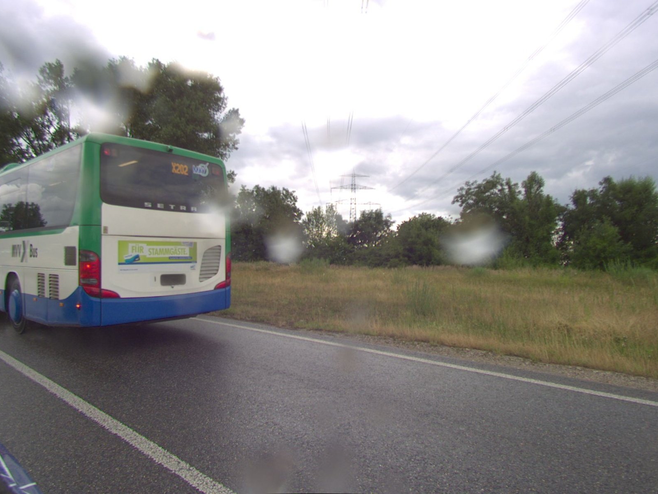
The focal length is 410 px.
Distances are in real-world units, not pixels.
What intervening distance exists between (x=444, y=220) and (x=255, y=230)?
176ft

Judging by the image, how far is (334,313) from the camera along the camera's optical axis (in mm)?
11606

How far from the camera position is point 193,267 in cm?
527

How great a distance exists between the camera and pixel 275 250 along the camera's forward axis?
6.51 metres

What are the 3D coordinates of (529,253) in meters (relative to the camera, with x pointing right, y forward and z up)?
(19.44, 40.26, -0.62)

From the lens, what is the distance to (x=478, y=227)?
40597mm

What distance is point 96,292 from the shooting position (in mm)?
5070

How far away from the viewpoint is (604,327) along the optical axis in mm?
7816

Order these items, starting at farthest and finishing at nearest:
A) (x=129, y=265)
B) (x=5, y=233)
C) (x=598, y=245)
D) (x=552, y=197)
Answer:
(x=552, y=197), (x=598, y=245), (x=5, y=233), (x=129, y=265)

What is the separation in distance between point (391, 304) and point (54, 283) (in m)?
10.7

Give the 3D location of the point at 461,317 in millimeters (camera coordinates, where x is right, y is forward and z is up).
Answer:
(3395, 10633, -1760)

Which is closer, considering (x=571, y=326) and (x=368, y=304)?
(x=571, y=326)

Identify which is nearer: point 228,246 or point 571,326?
point 228,246

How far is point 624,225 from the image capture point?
38486 millimetres

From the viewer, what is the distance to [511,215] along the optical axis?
4138 centimetres

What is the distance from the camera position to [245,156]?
611cm

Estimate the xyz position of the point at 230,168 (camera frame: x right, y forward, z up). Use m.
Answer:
(-1.68, 6.89, 1.28)

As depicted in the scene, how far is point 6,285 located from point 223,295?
497 cm

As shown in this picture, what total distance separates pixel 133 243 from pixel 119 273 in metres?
0.39

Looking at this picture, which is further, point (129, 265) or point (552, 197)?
point (552, 197)

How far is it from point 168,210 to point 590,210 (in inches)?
1634

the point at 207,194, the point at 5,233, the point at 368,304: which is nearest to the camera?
the point at 207,194

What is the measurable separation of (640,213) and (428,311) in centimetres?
3448
